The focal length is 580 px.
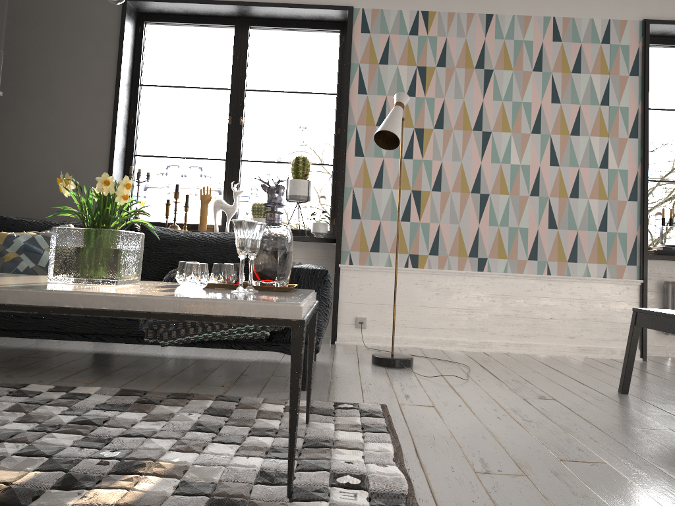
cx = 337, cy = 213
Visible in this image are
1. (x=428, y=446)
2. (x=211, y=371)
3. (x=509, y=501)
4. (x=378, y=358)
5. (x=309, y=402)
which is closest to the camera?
(x=509, y=501)

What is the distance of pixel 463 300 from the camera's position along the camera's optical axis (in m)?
4.41

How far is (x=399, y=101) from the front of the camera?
3.66 metres

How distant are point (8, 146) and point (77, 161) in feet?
1.85

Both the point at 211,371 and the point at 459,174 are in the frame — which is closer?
the point at 211,371

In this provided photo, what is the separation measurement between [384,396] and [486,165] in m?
2.34

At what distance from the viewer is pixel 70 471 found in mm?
1571

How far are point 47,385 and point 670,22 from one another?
488 centimetres

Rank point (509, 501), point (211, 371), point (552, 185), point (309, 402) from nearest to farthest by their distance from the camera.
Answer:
point (509, 501), point (309, 402), point (211, 371), point (552, 185)

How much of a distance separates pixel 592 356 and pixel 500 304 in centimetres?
76

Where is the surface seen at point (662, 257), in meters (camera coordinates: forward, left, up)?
(4.42, -2.47, -0.34)

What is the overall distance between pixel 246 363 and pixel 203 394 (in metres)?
0.91

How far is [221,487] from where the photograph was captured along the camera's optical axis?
1506mm

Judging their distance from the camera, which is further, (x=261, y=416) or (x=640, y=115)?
(x=640, y=115)

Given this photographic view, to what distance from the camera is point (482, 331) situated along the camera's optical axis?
439cm

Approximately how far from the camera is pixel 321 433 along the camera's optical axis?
6.64ft

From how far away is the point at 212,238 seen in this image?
340 cm

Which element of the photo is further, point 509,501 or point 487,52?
point 487,52

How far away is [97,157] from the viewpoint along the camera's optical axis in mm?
4548

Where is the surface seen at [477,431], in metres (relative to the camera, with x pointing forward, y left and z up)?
(2.23, -0.53, -0.84)

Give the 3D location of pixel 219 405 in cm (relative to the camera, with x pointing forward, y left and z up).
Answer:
(234, 47, -77)

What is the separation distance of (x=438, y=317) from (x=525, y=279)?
72 cm

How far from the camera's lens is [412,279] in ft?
14.5
